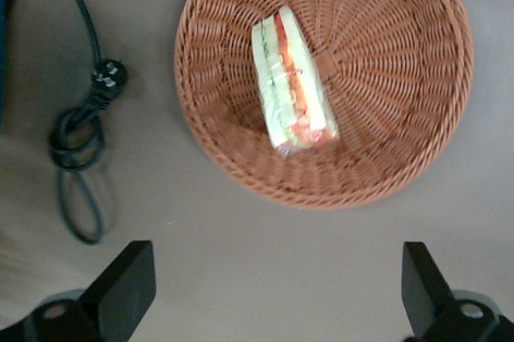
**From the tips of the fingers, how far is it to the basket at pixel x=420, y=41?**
341 millimeters

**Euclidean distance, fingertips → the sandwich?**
234 millimeters

